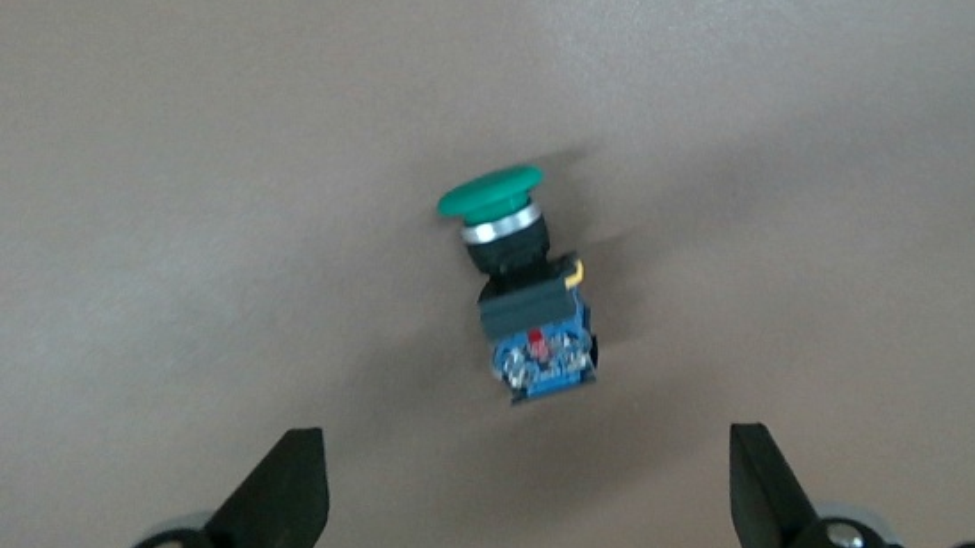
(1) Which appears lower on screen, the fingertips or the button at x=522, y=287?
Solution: The fingertips
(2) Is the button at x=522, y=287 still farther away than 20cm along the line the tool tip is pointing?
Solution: No
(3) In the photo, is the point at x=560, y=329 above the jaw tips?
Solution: Yes
